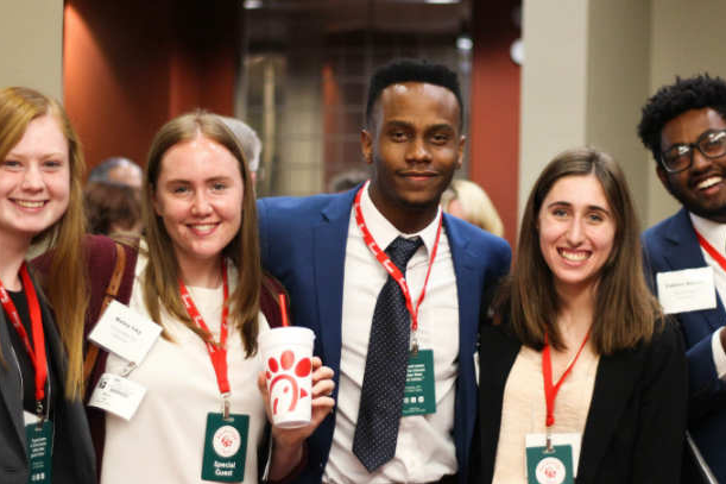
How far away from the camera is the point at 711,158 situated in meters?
2.87

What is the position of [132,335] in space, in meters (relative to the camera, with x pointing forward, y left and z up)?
(2.44, 0.46, -0.19)

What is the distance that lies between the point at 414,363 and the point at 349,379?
0.51 ft

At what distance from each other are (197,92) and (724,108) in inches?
264

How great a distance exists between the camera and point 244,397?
248 cm

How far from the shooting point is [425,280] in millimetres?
2785

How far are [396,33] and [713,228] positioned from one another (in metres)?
6.31

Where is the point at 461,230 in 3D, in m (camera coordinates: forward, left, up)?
(2.94, -0.24, 0.03)

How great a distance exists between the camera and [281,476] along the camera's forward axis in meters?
2.59

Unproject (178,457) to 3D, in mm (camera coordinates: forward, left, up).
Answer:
(2428, 371, -434)

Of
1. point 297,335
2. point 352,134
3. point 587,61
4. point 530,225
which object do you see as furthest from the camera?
point 352,134

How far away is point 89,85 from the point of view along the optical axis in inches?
345

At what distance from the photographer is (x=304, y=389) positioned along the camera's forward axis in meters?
2.30

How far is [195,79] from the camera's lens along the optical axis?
9.22m

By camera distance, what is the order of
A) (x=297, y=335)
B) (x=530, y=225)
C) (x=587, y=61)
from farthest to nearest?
(x=587, y=61) → (x=530, y=225) → (x=297, y=335)

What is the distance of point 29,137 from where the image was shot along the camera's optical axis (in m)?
2.22

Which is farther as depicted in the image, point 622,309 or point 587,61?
point 587,61

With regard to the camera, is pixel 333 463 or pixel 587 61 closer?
pixel 333 463

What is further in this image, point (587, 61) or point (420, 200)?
point (587, 61)

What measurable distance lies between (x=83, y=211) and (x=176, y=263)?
285 millimetres

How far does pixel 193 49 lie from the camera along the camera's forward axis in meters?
9.20

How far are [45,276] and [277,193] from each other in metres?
6.82

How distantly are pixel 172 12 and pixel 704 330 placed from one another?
6884 mm
